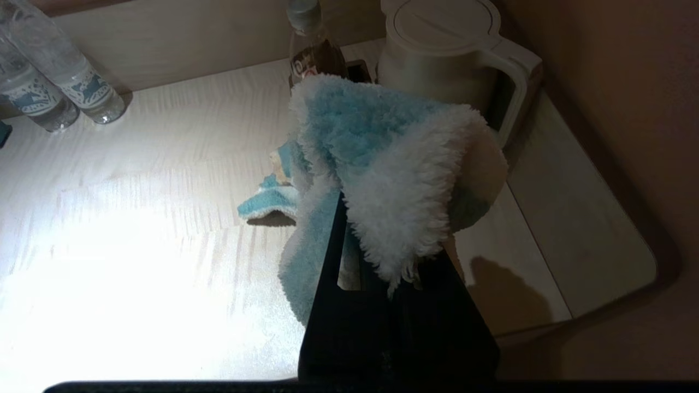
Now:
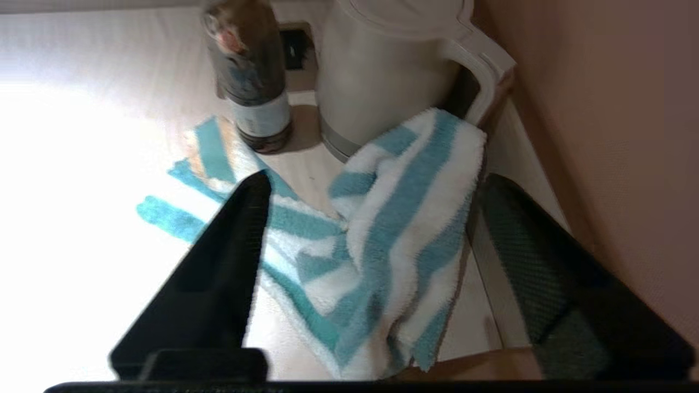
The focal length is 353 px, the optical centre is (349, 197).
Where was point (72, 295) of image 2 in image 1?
[202, 289]
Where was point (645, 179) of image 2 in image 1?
[667, 133]
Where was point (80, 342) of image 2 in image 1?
[210, 324]
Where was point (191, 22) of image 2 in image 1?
[270, 74]
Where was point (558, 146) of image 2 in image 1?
[592, 122]
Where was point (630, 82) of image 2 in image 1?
[639, 56]
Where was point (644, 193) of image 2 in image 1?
[668, 145]
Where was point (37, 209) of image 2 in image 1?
[172, 227]
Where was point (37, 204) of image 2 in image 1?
[172, 223]
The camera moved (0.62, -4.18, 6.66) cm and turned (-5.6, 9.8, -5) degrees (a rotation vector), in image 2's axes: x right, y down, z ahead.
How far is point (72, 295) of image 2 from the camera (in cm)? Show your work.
In image 1: (202, 289)
Lens distortion: small
Corrected for the turn = (202, 289) rotated by (5.6, -9.8, 5) degrees = (122, 243)
Disparity in y = 243 - 295 = -52 px
Pixels from centre = 243 - 197 = 46 px
Depth = (focal length · move down - pixels from centre · move ahead) / disparity = (353 · (-4.18) - 46 · 6.66) / (-52) = (-1475.54 - 306.36) / (-52) = -1781.9 / (-52) = 34.3 cm
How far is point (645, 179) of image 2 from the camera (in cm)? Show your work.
In image 1: (667, 133)
Lens distortion: small
Corrected for the turn = (667, 133) rotated by (5.6, -9.8, 5) degrees = (581, 130)
Disparity in x = 581 - 645 = -64 px
Pixels from centre = 581 - 349 = 232 px
Depth = (focal length · move right - pixels from centre · move ahead) / disparity = (353 · 0.62 - 232 · 6.66) / (-64) = (218.86 - 1545.12) / (-64) = -1326.26 / (-64) = 20.7 cm
